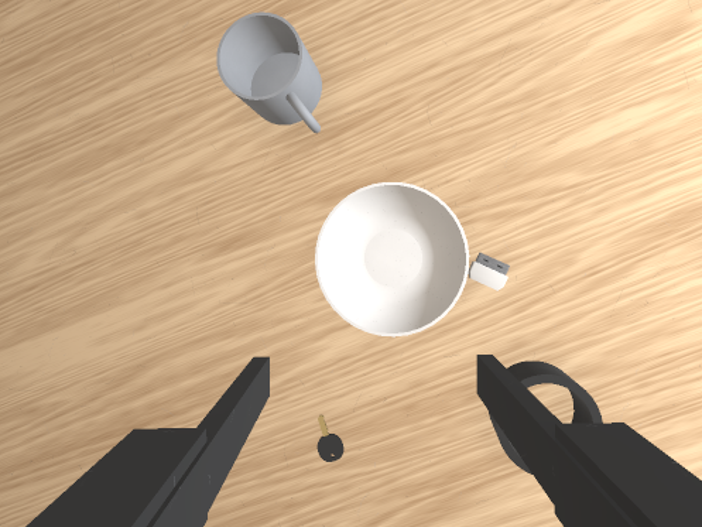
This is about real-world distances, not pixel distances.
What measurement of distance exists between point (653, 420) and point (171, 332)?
20.10 inches

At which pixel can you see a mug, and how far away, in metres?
[267,67], 0.454 metres

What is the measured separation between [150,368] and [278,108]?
0.32 metres

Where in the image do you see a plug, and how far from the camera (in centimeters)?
(489, 271), 41.5 centimeters

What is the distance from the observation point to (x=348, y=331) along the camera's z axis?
453mm

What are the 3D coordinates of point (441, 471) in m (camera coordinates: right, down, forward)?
(0.094, 0.212, 0.441)

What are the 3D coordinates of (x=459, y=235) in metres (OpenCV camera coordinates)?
(0.104, -0.028, 0.390)

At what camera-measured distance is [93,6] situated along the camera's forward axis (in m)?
0.49

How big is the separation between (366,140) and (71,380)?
0.44 m

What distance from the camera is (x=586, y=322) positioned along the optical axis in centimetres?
41.2

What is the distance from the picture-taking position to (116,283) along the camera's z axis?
0.50 meters

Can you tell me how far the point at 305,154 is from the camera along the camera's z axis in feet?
1.49

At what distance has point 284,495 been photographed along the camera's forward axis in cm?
47.0

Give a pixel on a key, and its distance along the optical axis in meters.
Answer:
[329,444], 0.456 meters

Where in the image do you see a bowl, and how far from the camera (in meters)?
(391,259), 0.438 meters

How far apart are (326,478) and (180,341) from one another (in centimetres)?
22.0

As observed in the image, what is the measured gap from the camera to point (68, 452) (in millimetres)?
511

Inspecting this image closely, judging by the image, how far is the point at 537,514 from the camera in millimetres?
426
